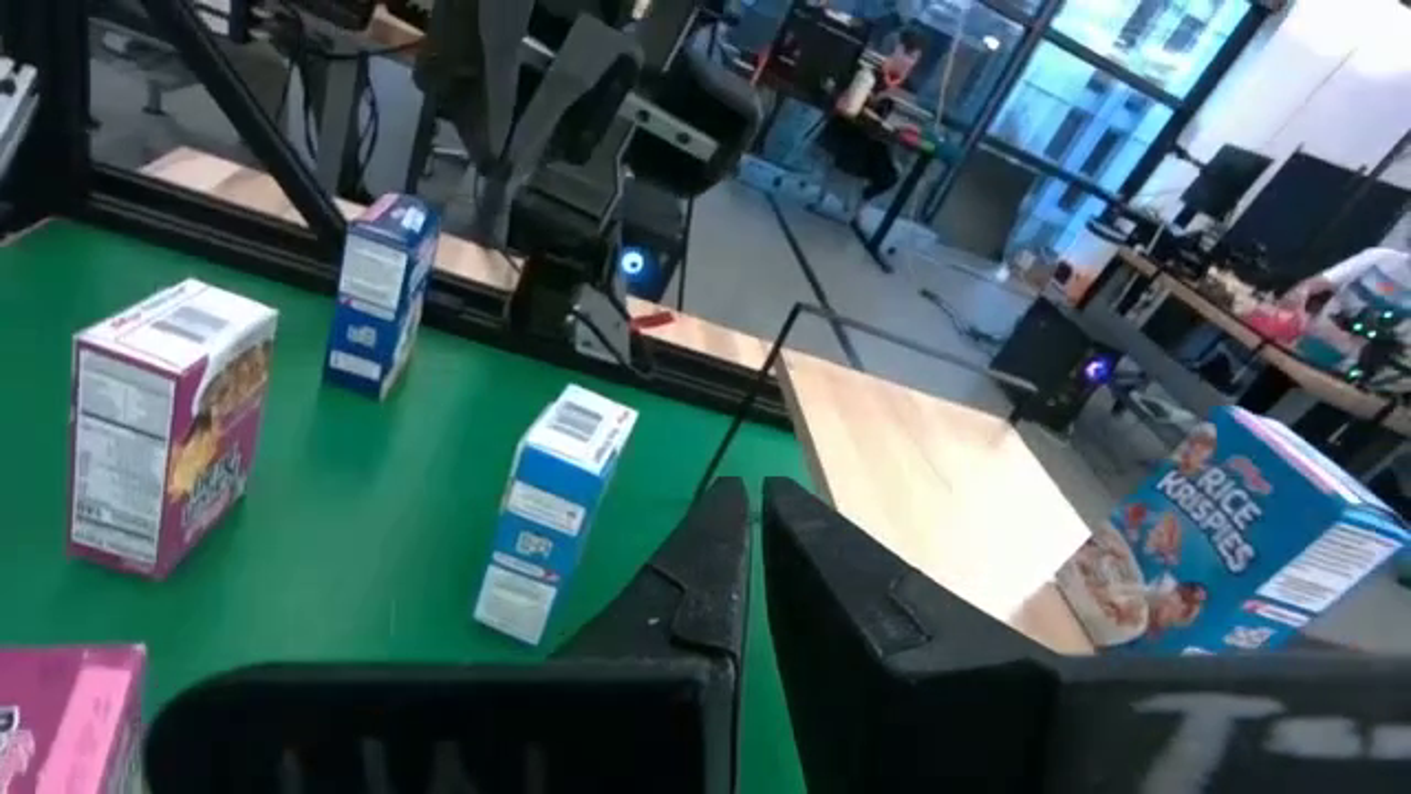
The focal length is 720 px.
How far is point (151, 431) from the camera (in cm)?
29.4
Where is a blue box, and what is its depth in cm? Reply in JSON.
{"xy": [389, 250], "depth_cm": 44.3}
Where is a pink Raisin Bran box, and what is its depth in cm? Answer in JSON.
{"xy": [71, 687], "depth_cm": 18.4}
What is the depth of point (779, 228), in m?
4.209
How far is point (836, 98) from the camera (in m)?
3.672
